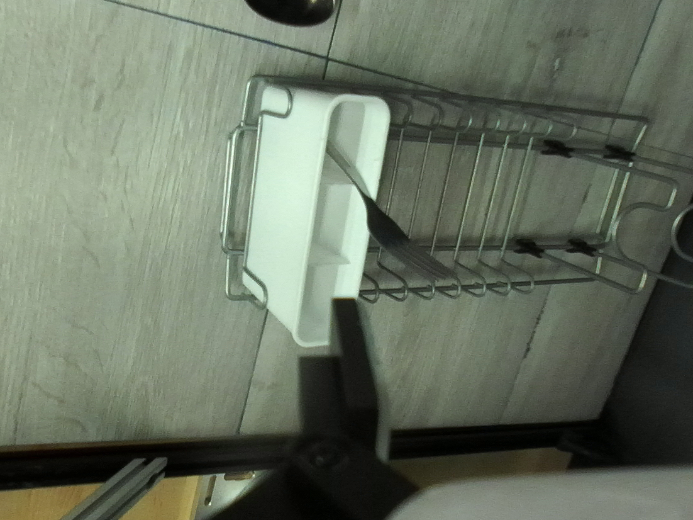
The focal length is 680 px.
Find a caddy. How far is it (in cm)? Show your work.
Position in the image: (285, 220)
Edge pixels: (297, 343), (327, 91)
Apparent size = sqrt((327 - 297)**2 + (343 - 91)**2) = 254 px
True size ~ 15.1 cm
Depth = focal length * true size / apparent size = 680 * 15.1 / 254 = 40.4 cm
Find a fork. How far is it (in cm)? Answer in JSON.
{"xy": [398, 234], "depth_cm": 40.4}
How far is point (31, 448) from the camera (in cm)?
49.7
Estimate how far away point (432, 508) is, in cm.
8.1
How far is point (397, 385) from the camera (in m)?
0.633
